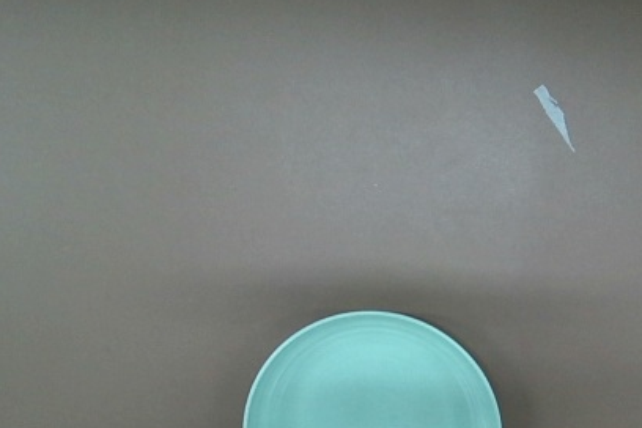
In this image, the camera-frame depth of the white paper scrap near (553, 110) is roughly 17.8 inches.
